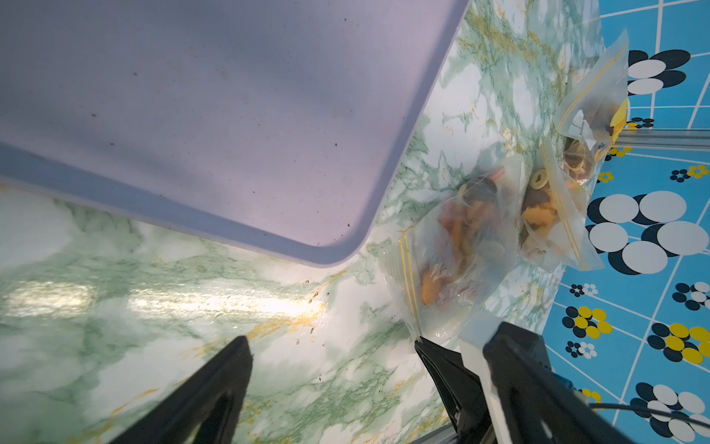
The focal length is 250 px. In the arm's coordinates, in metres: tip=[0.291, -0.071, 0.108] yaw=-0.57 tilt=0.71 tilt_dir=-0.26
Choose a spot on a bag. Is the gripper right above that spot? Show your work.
Bag: at (462, 246)
Spot straight below the gripper: (279, 261)
Offset right in the image ~ 0.209 m
Offset up in the image ~ -0.044 m (measured parallel to the ground, though from here the point appears above the landing spot)
Image right, in the arm's axes = (cos(yaw), sin(yaw)) = (cos(-0.57), sin(-0.57)) = (0.842, -0.540)
Image up, in the arm's axes = (-sin(yaw), cos(yaw)) = (0.540, 0.842)
Move = offset right * image right + offset up * image up = 0.209 * (0.842, -0.540) + (-0.044) * (0.540, 0.842) = (0.152, -0.150) m
Target = tip + move = (0.291, -0.071) + (0.152, -0.150) = (0.443, -0.221) m
Length of the move = sqrt(0.152**2 + (-0.150)**2) = 0.214 m
Lined up (within 0.02 m)? 0.214 >= 0.02, so no
